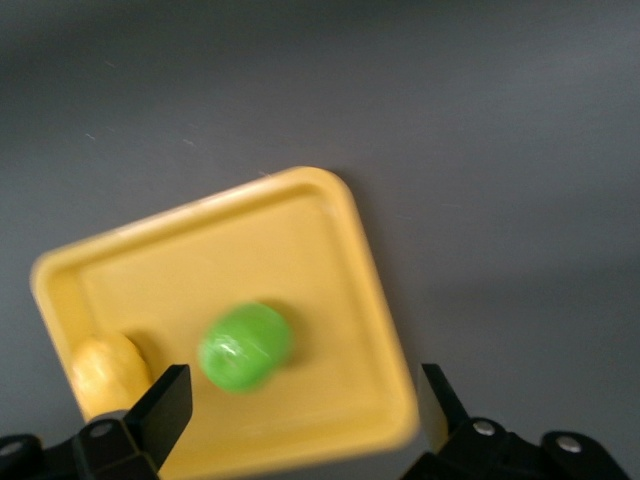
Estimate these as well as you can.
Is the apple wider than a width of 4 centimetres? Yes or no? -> yes
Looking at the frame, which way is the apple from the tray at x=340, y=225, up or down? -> down
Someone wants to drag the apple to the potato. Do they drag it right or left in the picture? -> left
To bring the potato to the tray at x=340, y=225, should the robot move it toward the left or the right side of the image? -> right
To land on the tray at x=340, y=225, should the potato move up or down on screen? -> up
